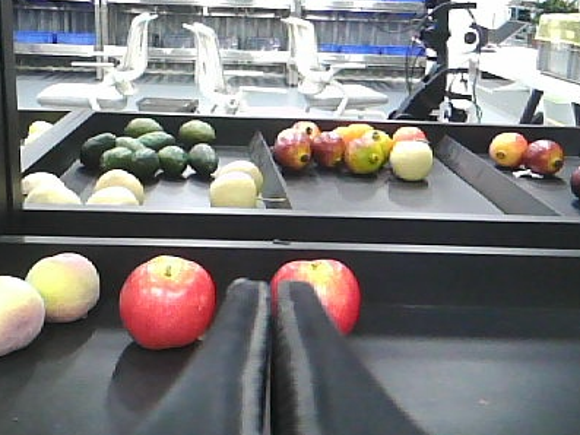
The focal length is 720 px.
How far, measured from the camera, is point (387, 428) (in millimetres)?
78

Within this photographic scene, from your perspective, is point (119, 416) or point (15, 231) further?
point (15, 231)

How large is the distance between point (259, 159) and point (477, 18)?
120.2cm

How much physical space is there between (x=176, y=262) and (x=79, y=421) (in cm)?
18.7

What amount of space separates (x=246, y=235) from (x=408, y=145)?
0.556m

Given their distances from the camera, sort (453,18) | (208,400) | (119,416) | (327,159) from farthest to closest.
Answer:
(453,18)
(327,159)
(119,416)
(208,400)

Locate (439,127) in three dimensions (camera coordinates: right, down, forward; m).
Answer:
(0.332, -0.201, 1.615)

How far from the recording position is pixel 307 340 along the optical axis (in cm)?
9.6

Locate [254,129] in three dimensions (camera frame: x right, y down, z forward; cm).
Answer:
(-8.0, -19.8, 161.1)

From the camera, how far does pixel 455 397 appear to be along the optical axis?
2.280 ft

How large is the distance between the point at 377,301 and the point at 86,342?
0.338 meters

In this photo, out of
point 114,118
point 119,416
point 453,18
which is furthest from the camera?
point 453,18

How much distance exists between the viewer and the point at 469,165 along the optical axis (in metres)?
1.443

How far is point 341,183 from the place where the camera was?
135.8 cm

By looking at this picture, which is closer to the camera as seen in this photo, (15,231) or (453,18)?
(15,231)

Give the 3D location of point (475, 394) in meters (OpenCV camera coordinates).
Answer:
(0.172, 0.164, 0.699)

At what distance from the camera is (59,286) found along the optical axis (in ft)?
2.525

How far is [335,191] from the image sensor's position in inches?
51.25

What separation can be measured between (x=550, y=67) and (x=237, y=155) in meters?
1.538

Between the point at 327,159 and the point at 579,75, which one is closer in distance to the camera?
the point at 327,159

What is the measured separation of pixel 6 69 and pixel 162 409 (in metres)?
0.856

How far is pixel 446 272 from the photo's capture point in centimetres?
87.5

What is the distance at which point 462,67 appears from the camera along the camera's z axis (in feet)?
7.377
